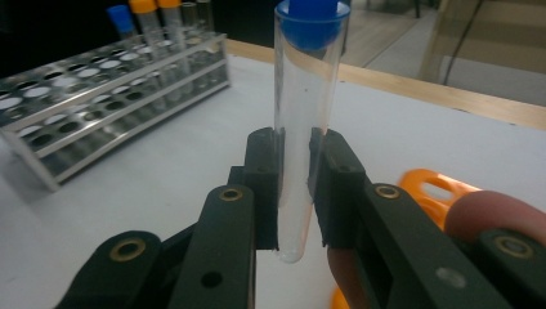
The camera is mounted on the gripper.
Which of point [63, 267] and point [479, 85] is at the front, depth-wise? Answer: point [63, 267]
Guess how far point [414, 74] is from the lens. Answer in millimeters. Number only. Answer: 1947
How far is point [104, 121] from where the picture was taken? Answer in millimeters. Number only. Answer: 271
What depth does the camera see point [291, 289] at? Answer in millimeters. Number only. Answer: 181
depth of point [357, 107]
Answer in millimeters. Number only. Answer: 343
